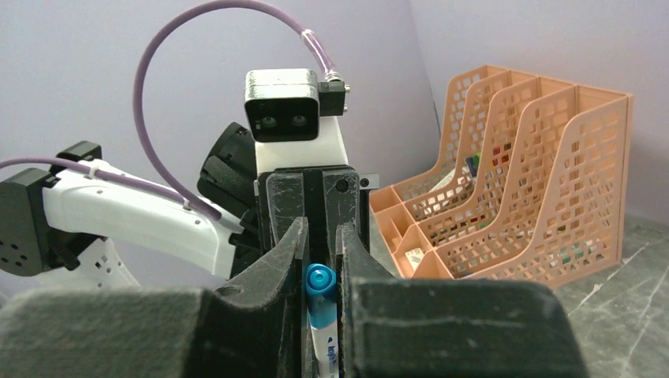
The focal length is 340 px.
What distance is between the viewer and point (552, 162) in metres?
0.523

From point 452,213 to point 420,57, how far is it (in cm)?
44.8

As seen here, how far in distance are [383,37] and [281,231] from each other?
28.88 inches

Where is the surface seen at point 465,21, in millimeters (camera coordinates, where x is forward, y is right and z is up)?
(718, 263, 351)

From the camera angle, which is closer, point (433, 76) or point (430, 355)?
point (430, 355)

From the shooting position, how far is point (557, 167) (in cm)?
42.6

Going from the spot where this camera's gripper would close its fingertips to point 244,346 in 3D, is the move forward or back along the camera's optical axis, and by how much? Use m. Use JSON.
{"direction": "back", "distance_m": 0.098}

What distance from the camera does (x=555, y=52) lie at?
587mm

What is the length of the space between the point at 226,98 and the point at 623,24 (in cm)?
67.1

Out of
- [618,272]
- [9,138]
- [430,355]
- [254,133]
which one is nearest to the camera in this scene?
[430,355]

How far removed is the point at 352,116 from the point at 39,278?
2.115 feet

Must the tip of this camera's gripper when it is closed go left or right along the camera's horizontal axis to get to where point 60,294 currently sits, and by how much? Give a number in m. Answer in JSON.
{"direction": "left", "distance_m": 0.023}

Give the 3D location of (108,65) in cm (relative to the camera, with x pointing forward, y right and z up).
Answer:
(58.6, -40.2, 21.1)

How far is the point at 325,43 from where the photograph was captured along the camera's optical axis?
0.749 m

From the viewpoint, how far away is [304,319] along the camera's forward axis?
0.364ft

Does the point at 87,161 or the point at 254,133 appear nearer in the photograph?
the point at 254,133

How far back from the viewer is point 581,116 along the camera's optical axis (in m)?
0.400

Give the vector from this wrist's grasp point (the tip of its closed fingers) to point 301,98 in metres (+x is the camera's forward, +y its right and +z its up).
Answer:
(0.036, -0.015, 0.067)

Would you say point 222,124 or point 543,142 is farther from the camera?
point 222,124

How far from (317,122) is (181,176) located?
57.4cm

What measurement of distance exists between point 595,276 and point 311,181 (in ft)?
1.751

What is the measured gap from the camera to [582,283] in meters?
0.516

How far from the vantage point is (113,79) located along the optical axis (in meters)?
0.595

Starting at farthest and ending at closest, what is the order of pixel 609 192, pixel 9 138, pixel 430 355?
pixel 9 138, pixel 609 192, pixel 430 355

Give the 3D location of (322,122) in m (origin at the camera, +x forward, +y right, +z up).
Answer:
(0.216, -0.012, 0.041)

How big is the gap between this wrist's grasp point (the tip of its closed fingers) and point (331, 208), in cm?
4.9

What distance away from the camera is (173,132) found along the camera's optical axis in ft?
2.165
